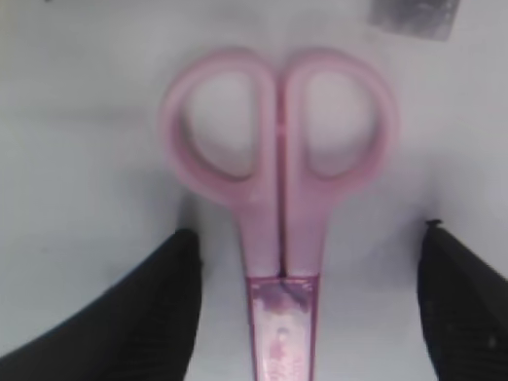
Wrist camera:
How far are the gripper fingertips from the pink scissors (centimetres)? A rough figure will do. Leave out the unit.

2

